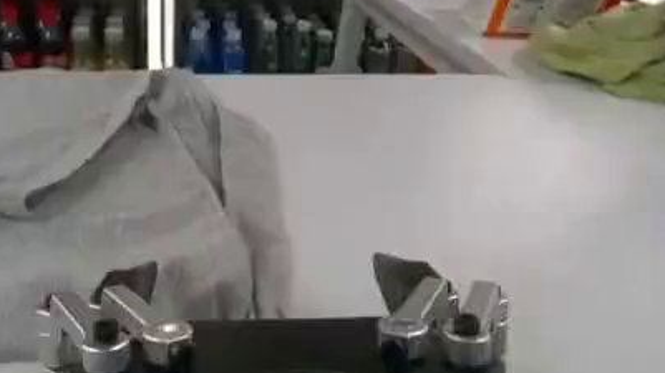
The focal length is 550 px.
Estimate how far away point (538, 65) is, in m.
0.60
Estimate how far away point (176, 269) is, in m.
0.27
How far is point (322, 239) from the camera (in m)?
0.30
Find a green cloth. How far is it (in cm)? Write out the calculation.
Position in the image: (622, 40)
Edge pixels: (613, 8), (636, 98)
Apparent size = sqrt((636 - 613)**2 + (98 - 8)**2) = 93 px
Real size ~ 9.5 cm
Distance from the camera = focal length * real size / apparent size = 550 * 9.5 / 93 = 56.2 cm
